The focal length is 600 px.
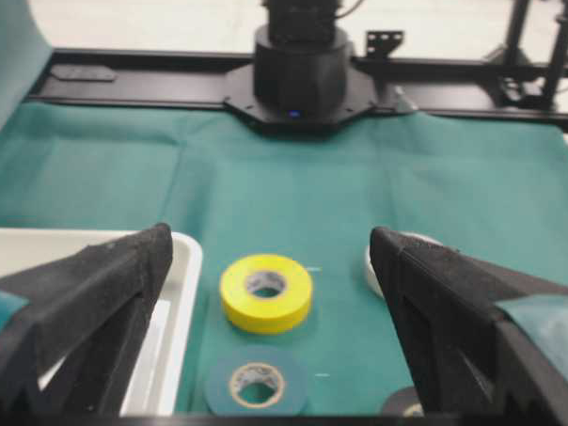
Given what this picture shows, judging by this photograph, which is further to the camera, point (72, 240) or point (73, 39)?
point (73, 39)

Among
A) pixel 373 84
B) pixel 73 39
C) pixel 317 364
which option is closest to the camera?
pixel 317 364

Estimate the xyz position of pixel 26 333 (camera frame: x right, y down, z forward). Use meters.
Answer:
(-0.038, 0.018, 0.088)

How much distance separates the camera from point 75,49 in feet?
3.13

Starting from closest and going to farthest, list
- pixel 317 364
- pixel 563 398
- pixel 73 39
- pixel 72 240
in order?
pixel 563 398
pixel 317 364
pixel 72 240
pixel 73 39

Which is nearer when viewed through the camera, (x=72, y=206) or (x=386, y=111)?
(x=72, y=206)

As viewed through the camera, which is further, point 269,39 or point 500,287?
point 269,39

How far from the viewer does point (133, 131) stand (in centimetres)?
75.1

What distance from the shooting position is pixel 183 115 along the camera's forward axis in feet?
2.57

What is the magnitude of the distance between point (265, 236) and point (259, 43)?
0.29m

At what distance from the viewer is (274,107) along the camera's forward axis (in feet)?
2.52

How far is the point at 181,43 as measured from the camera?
249.5 cm

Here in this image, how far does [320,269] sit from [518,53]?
561 millimetres

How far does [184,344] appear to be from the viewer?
0.43 m

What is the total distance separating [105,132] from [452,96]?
47.8cm

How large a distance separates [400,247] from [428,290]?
1.9 cm

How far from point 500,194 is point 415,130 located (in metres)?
0.15

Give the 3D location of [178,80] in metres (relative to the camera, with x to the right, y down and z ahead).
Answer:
(-0.158, -0.198, 0.888)

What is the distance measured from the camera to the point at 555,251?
0.58 metres

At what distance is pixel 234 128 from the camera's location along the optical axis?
2.493 ft

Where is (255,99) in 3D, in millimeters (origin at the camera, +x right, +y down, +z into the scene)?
(-38, -150, 788)

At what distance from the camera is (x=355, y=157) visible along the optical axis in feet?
2.32

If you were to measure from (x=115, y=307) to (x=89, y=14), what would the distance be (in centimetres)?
296.3
